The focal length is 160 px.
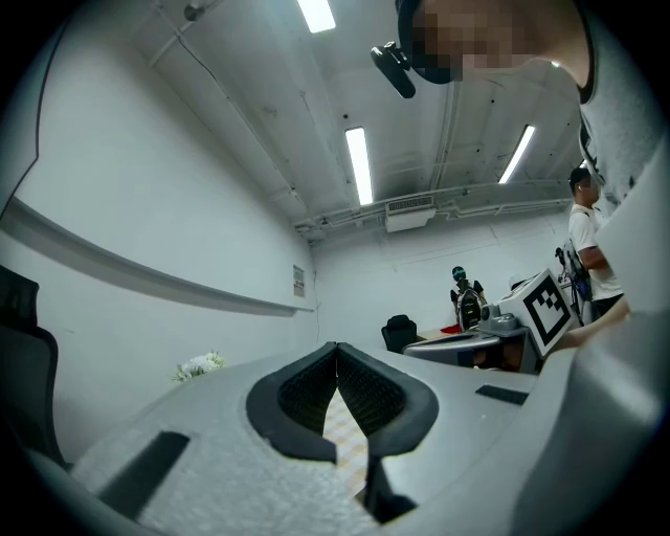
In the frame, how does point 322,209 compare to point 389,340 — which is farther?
point 322,209

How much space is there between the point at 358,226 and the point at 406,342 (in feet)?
7.77

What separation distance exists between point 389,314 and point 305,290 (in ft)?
5.32

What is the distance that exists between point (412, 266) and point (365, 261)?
937mm

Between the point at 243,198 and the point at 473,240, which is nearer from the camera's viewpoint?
the point at 243,198

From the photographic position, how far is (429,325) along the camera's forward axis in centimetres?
254.9

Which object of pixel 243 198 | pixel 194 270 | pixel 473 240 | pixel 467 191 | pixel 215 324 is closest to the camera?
pixel 194 270

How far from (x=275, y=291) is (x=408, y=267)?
2414 millimetres

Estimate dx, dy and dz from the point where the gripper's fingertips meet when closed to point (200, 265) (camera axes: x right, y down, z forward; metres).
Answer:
(-1.141, -0.063, 0.968)

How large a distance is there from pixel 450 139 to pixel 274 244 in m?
2.91

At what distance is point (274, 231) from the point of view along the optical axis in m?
2.21

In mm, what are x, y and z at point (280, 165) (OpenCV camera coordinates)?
(-702, -1256, 1713)

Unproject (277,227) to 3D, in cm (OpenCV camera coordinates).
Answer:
(-89.8, -59.7, 230.5)

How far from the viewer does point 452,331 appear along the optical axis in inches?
74.10

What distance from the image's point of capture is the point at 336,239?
3.40 meters

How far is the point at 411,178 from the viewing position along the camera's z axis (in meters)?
2.34

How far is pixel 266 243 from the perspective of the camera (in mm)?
1985

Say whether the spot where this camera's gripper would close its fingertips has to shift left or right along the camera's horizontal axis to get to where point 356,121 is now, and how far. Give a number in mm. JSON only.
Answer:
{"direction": "right", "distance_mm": 231}

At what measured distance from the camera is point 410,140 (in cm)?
171.6

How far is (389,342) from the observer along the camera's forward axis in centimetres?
203.7

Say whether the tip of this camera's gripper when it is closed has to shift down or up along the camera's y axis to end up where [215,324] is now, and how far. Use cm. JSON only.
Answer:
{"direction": "down", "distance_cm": 49.4}

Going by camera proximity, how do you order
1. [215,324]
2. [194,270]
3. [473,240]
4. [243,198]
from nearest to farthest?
[194,270], [215,324], [243,198], [473,240]

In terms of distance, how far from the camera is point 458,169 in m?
2.23

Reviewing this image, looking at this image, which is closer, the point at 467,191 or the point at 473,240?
the point at 467,191

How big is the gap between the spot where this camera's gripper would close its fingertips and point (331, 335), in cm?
304.3

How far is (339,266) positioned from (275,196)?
5.920ft

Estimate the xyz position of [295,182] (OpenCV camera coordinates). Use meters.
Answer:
(-0.603, -1.247, 2.144)
